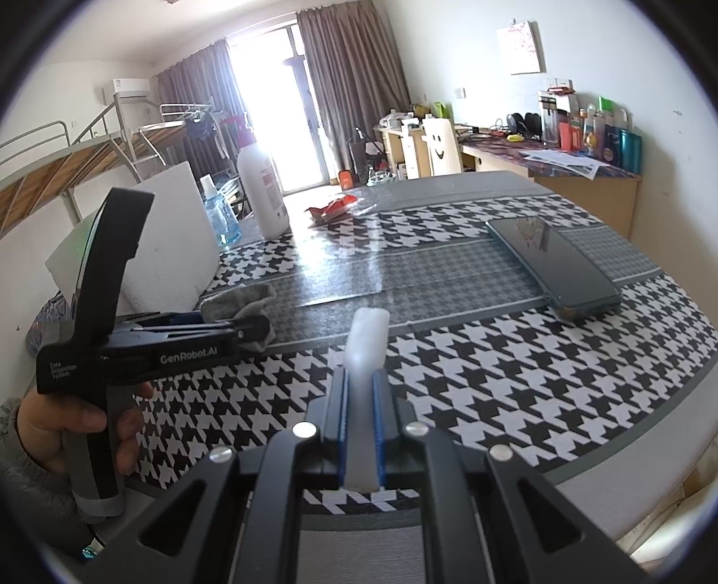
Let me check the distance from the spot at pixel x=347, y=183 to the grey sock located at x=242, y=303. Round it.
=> 334 cm
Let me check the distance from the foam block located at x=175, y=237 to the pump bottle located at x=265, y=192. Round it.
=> 14 cm
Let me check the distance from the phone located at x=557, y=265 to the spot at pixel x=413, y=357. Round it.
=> 15 cm
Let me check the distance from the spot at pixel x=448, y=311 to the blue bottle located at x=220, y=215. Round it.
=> 39 cm
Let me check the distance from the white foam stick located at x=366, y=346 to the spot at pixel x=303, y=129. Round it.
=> 394 cm
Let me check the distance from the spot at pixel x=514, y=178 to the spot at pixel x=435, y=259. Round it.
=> 36 cm
